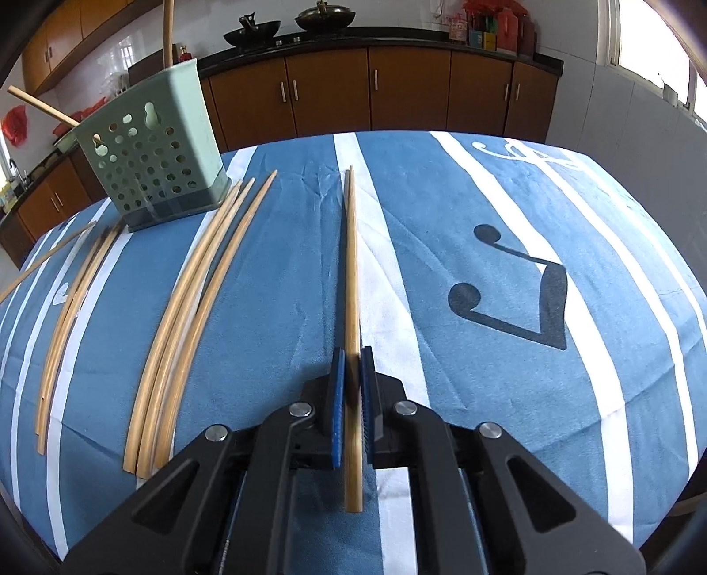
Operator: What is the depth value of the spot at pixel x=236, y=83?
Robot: 94.0cm
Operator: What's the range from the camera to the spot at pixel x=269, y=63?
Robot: 89.6cm
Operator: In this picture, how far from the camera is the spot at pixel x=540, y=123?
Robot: 116.8cm
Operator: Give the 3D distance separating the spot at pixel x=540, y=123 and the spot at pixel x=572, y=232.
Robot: 168.1cm
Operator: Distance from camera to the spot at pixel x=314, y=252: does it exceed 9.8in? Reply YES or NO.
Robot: NO
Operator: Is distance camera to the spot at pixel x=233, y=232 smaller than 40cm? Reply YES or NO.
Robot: YES
